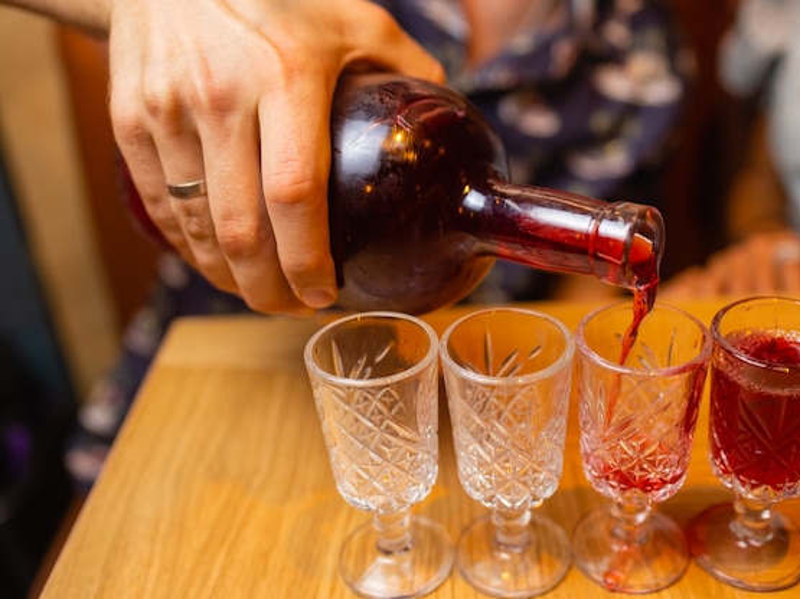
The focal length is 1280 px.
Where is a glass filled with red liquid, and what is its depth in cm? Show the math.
Location: (767, 434)
Edge pixels: (744, 586), (790, 298)
Apparent size = sqrt((790 - 744)^2 + (586 - 298)^2) = 292 px
Physical size ≈ 10.9 cm
Depth = focal length * physical size / apparent size = 1280 * 10.9 / 292 = 47.8 cm
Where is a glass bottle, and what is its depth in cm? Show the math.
Location: (456, 203)
Edge pixels: (332, 163), (658, 269)
Apparent size = sqrt((658 - 332)^2 + (269 - 163)^2) = 343 px
Physical size ≈ 12.9 cm
Depth = focal length * physical size / apparent size = 1280 * 12.9 / 343 = 48.1 cm
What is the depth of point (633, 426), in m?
0.470
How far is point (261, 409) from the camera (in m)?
0.602
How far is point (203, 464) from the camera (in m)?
0.570
